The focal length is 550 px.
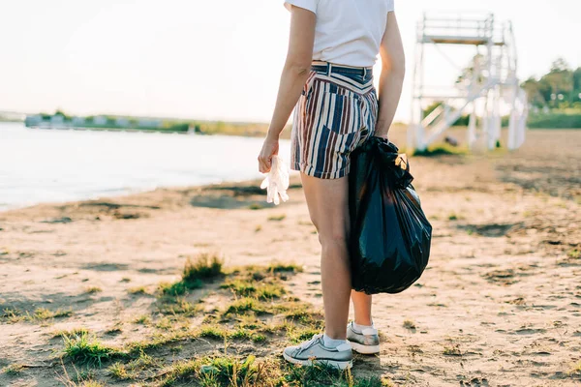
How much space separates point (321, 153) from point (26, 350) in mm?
2000

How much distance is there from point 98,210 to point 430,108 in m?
48.6

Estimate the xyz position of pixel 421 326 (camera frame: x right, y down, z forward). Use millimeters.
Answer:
(837, 850, 3529)

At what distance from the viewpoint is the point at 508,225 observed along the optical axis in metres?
6.96

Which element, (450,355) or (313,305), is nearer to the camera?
(450,355)

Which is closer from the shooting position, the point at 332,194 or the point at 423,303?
the point at 332,194

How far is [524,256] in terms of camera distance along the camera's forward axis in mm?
5297

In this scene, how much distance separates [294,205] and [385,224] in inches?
321

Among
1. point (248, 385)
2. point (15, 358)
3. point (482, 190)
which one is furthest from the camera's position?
point (482, 190)

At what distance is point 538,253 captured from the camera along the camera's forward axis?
17.6ft

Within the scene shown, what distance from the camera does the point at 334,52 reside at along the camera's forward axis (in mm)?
2566

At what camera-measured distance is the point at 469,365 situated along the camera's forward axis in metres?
2.83

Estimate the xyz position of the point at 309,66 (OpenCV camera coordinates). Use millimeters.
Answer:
(85, -573, 2488)

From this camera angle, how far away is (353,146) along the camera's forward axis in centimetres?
266

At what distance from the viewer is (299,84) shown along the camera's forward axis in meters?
2.52

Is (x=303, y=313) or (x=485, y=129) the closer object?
(x=303, y=313)

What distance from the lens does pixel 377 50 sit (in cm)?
272

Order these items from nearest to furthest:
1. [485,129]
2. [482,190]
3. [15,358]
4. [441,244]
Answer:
1. [15,358]
2. [441,244]
3. [482,190]
4. [485,129]

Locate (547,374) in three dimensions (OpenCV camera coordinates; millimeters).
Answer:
(1215, 858, 2613)

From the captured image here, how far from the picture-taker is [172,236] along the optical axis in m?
7.56

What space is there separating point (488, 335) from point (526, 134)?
37.4 metres

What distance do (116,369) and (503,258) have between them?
12.7ft

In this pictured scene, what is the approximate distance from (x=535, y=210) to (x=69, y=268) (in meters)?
6.20
